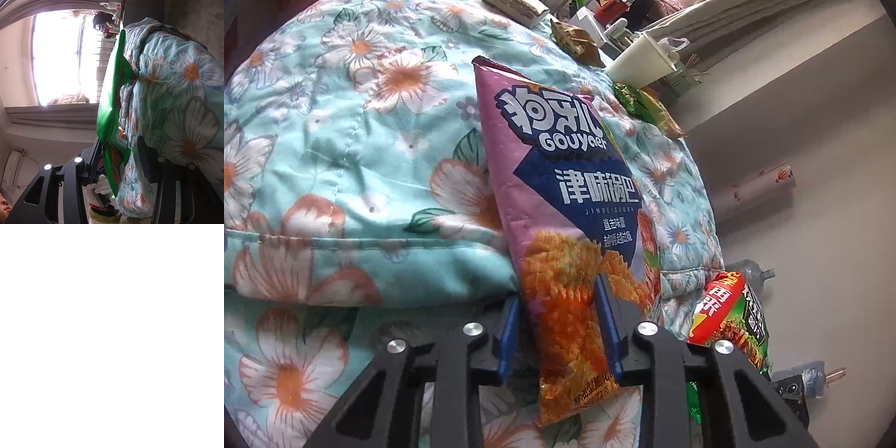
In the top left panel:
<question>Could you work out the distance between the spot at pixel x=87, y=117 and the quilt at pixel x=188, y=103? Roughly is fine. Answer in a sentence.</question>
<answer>It comes to 1.7 m.</answer>
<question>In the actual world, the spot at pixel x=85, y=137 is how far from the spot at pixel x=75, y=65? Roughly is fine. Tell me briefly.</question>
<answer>approx 1.8 m</answer>
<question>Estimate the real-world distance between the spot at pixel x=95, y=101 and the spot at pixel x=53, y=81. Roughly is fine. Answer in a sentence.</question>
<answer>It comes to 1.3 m.</answer>
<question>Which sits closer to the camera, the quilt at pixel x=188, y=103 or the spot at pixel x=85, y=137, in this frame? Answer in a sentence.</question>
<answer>The quilt at pixel x=188, y=103 is nearer.</answer>
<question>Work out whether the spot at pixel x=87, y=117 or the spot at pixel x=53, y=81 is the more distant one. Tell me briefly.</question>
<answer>The spot at pixel x=53, y=81.</answer>
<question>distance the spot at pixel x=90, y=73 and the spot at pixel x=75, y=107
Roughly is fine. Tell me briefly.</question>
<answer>About 1.1 m.</answer>
